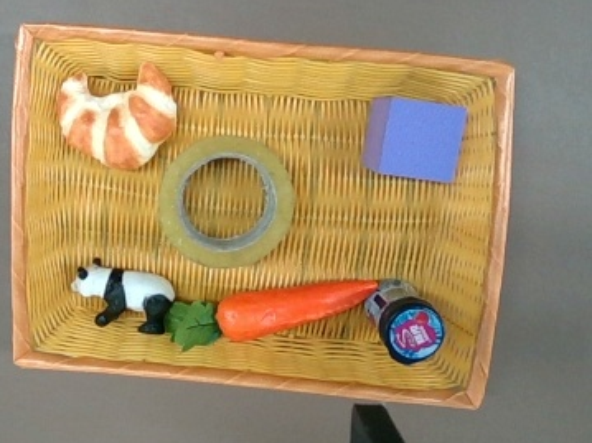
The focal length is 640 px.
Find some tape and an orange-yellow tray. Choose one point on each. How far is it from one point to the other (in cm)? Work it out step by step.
Tape: at (173, 203), depth ≈ 53.0 cm
Orange-yellow tray: at (330, 231), depth ≈ 57.6 cm
Difference across the image ≈ 14.1 cm
Depth difference = 57.6 - 53.0 = 4.6 cm
Total distance = √(difference across the image² + depth difference²) = √(14.1² + 4.6²) = 14.8 cm
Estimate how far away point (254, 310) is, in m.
0.556
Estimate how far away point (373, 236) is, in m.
0.575
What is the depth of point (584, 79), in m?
0.557
